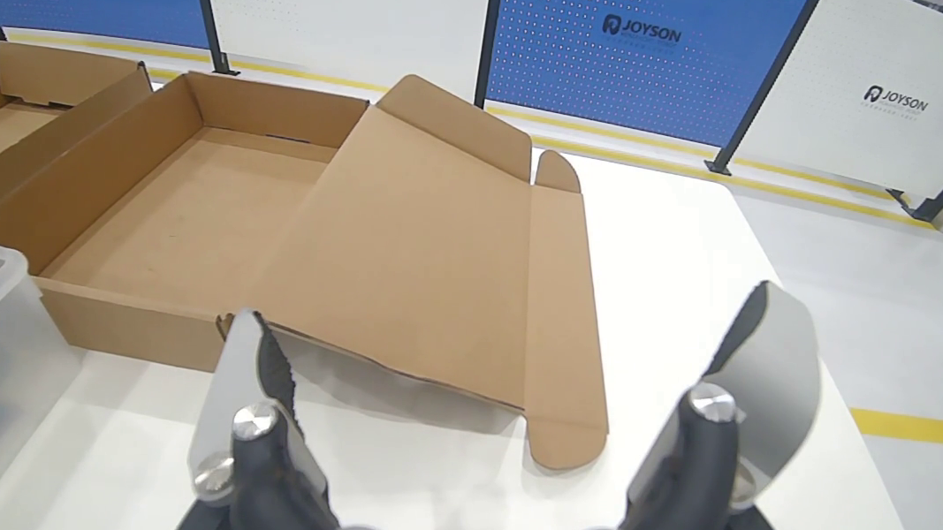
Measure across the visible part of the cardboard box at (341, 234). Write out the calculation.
Actual span ≈ 48.1 cm
Opposite edges: (52, 160), (593, 300)
Span in the image = sqrt((593 - 52)^2 + (300 - 160)^2) = 559 px
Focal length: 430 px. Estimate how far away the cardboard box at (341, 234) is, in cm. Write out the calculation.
Depth = focal length * actual span / span in the image = 430 * 48.1 / 559 = 37.0 cm
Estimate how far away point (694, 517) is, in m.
0.066
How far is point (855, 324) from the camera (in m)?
1.632
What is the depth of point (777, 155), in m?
2.369
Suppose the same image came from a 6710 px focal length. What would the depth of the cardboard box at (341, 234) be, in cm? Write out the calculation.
Depth = focal length * actual span / span in the image = 6710 * 48.1 / 559 = 577.4 cm
